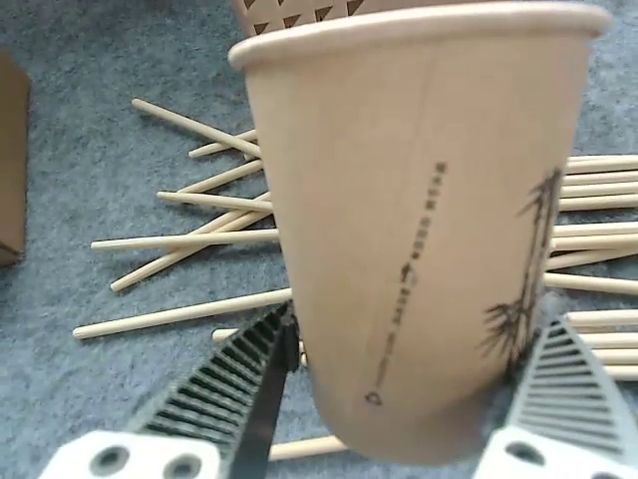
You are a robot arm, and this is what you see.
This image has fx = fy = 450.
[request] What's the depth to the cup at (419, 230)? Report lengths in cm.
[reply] About 7.7 centimetres.
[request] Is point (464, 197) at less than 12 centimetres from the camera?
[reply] Yes.
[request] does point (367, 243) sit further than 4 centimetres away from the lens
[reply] Yes.
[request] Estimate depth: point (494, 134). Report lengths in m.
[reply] About 0.070 metres.
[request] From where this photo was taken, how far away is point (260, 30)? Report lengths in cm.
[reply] About 21.9 centimetres.
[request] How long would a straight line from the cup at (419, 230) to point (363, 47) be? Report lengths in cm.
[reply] About 3.1 centimetres.
